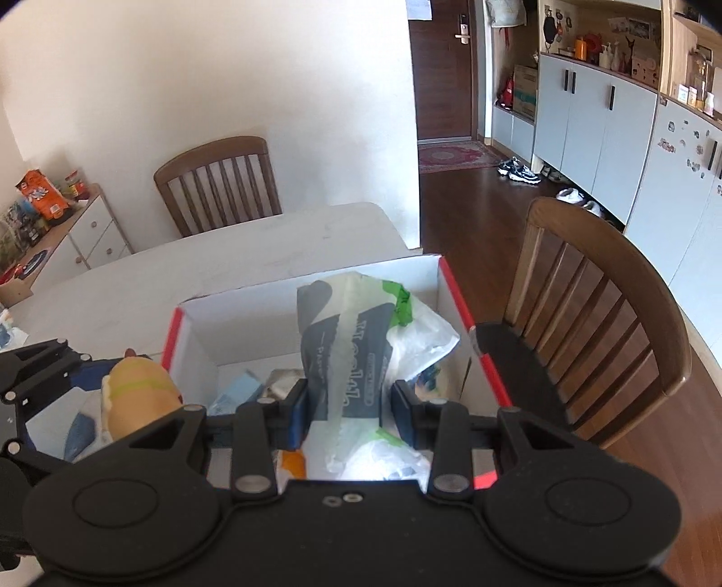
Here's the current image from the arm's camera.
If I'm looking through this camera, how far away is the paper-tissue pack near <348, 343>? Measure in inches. Roughly 4.7in.
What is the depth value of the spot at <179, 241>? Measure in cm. Roughly 61.8cm.
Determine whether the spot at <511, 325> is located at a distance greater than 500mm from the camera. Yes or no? Yes.
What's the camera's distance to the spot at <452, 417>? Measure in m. Roughly 0.088m.
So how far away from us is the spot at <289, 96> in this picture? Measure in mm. Roughly 987mm.
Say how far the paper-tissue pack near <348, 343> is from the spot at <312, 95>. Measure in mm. Roughly 1172mm.
